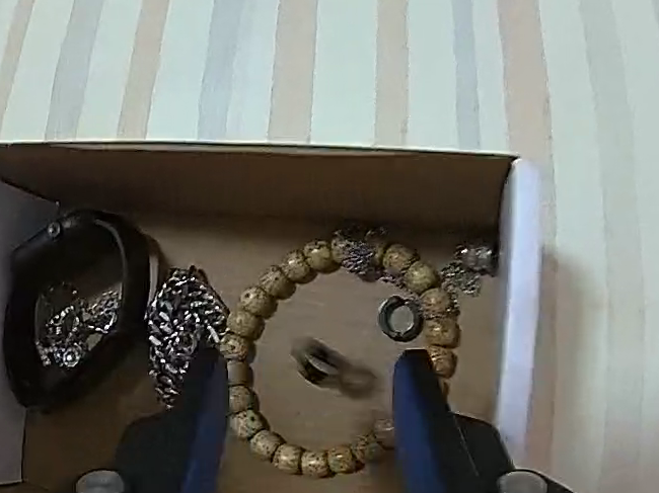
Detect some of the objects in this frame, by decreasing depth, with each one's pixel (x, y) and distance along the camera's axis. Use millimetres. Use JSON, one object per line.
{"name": "silver metal chain", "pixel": [67, 324], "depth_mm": 221}
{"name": "silver metal chain", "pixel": [186, 312], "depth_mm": 205}
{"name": "black wristband", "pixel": [74, 240], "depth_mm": 201}
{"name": "beaded bracelet", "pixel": [244, 325], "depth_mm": 199}
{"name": "dark ring", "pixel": [318, 363], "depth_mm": 196}

